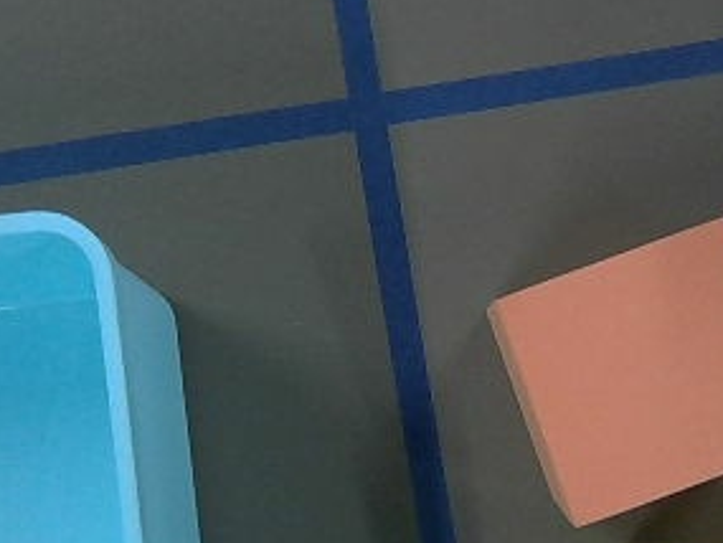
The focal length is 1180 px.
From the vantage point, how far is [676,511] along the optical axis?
34.5 cm

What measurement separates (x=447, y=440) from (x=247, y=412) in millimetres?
60

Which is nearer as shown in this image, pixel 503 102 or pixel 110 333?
pixel 110 333

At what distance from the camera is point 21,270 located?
11.97 inches

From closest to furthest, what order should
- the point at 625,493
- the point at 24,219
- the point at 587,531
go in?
the point at 24,219, the point at 625,493, the point at 587,531

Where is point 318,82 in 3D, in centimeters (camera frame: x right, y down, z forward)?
(-1.3, -5.6, 35.8)

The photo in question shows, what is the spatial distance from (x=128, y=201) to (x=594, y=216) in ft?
0.458

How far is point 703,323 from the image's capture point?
0.954 ft

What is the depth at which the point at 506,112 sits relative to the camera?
355 mm

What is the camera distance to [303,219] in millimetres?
356

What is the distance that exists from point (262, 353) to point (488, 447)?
0.240 ft

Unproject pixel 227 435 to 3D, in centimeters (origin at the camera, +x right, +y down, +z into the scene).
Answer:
(-4.0, 4.9, 35.4)

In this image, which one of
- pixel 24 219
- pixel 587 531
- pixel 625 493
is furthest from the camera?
pixel 587 531

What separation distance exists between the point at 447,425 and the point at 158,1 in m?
0.153

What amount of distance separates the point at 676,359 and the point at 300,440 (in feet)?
0.390

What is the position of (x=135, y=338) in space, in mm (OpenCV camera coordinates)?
(-53, 16, 283)

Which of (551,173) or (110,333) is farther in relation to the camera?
(551,173)

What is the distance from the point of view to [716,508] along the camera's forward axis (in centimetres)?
34.4

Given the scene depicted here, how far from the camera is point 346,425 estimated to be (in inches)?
13.86

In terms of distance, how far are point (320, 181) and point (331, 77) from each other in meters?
0.031

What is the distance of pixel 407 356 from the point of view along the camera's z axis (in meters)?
0.352

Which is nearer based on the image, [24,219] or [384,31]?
[24,219]

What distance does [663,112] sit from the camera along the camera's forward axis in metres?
0.352
